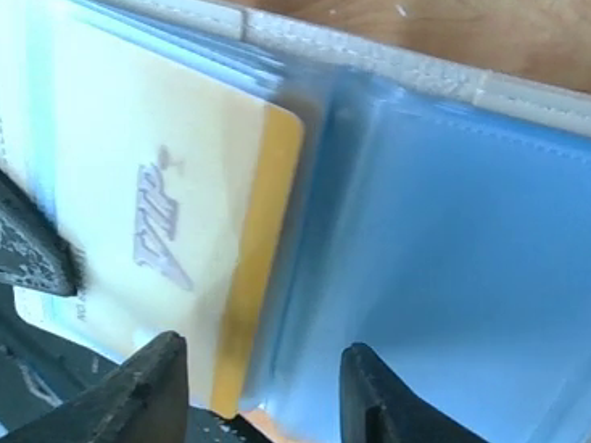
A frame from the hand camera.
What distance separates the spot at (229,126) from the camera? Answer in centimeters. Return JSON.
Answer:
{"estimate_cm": 12.6}
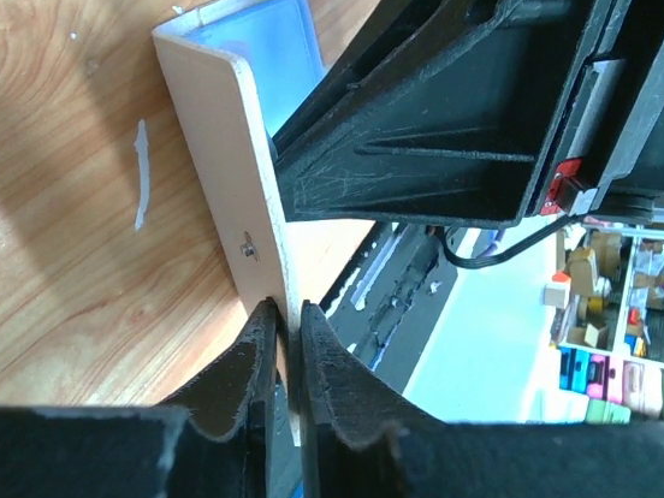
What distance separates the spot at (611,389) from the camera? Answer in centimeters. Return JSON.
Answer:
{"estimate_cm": 378.8}
